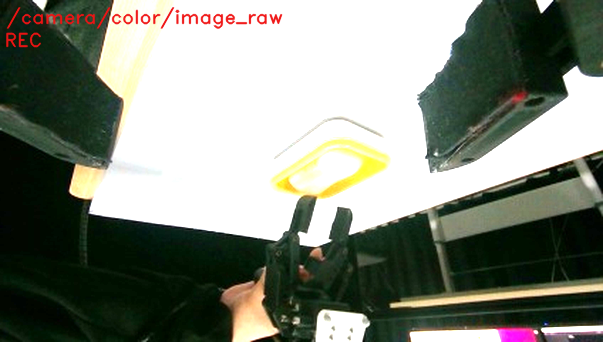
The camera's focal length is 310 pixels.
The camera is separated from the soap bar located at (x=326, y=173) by 33.8cm.
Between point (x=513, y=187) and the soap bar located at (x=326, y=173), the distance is 204.2cm.
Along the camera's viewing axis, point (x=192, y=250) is 79.1cm out.
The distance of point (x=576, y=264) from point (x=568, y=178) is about 45.6cm.
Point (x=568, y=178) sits 167.3cm from the camera.
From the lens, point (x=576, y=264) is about 151.9cm away.
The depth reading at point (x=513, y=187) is 191.4cm.
